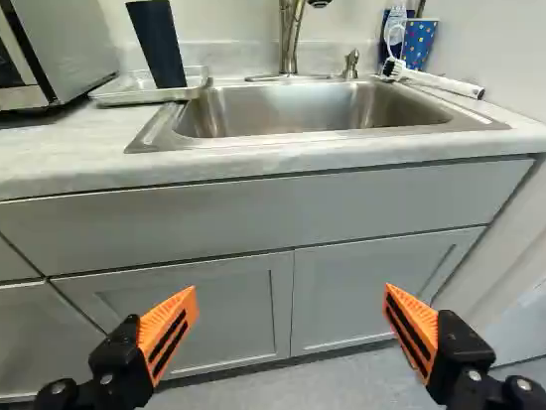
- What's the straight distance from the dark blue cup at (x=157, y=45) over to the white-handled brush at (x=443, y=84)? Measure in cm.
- 69.6 cm
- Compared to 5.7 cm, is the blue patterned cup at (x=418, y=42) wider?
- Yes
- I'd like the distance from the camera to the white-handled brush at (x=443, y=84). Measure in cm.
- 61.3 cm
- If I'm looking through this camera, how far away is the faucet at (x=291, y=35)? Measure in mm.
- 624 mm
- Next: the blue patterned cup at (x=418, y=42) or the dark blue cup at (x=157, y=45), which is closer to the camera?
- The dark blue cup
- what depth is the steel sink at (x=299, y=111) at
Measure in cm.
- 74.2 cm
